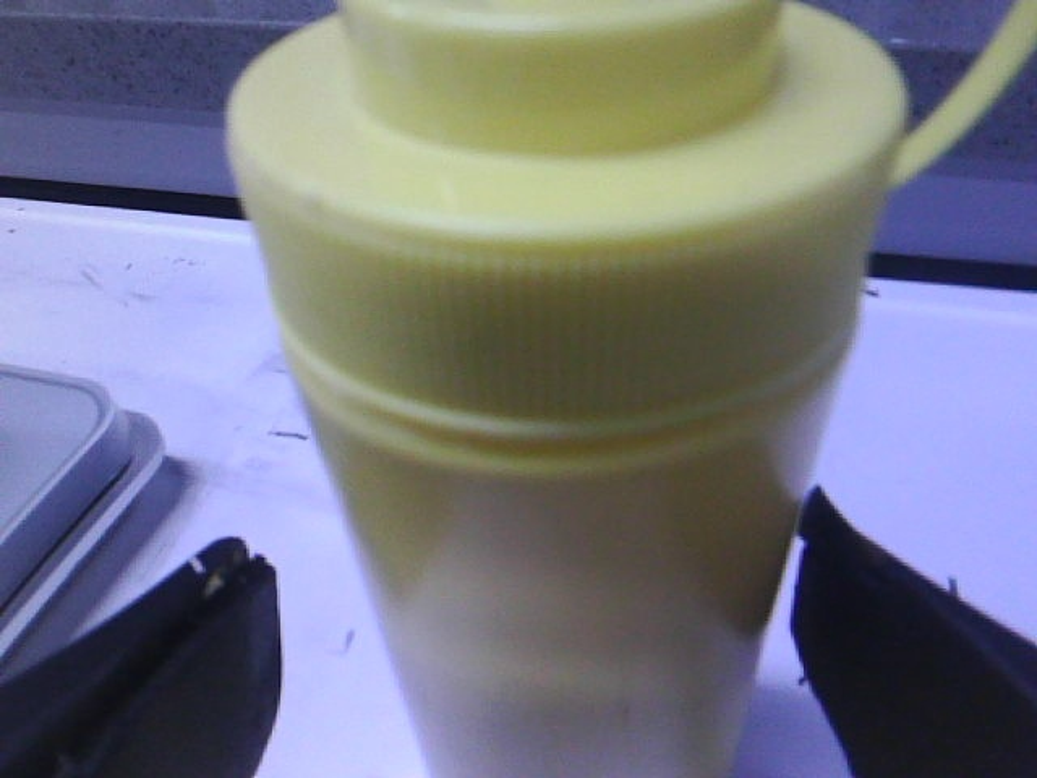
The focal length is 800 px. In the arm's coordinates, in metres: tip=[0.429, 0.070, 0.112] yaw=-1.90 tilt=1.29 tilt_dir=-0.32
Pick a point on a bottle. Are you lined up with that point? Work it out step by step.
Bottle: at (563, 230)
Where the gripper would land if lowered vertically: (534, 589)
Gap right in the image ≈ 0.004 m
Gap up in the image ≈ -0.007 m (measured parallel to the ground, though from here the point appears above the landing spot)
Image right, in the arm's axes = (cos(yaw), sin(yaw)) = (cos(-1.90), sin(-1.90)) = (-0.323, -0.946)
Image up, in the arm's axes = (-sin(yaw), cos(yaw)) = (0.946, -0.323)
Move = gap right * image right + gap up * image up = 0.004 * (-0.323, -0.946) + (-0.007) * (0.946, -0.323) = (-0.008, -0.002) m
New position = tip + move = (0.429, 0.070) + (-0.008, -0.002) = (0.421, 0.068) m
Length of the move = sqrt((-0.008)^2 + (-0.002)^2) = 0.008 m
Lined up (within 0.02 m)? 0.008 < 0.02, so yes
